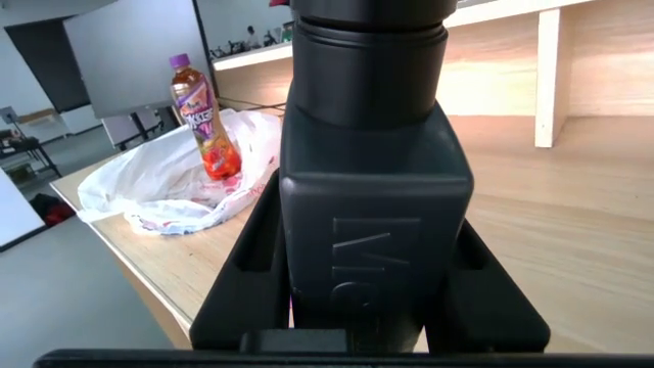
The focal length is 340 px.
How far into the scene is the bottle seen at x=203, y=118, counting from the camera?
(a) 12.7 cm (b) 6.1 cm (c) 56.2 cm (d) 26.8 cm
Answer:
c
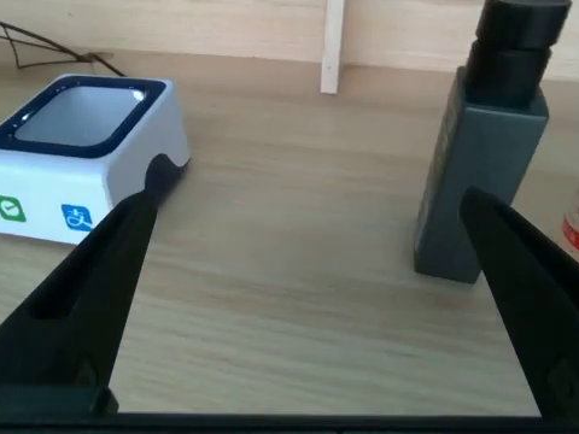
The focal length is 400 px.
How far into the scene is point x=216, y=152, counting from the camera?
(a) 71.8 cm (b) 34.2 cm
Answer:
b
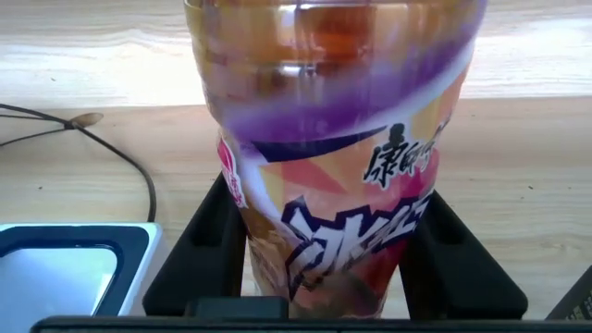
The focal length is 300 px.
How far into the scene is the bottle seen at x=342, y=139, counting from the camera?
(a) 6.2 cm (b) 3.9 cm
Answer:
a
